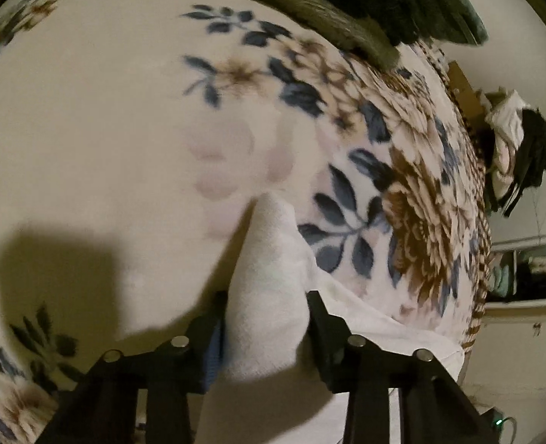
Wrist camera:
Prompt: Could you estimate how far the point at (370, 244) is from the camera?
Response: I'd estimate 13.9cm.

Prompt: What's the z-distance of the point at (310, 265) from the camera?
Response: Around 11.3cm.

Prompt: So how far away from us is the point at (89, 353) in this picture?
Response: Around 6.3cm.

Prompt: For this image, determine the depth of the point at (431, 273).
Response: Roughly 17.5cm.

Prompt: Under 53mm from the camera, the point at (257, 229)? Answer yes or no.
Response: No

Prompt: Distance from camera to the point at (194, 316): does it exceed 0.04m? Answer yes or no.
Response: Yes

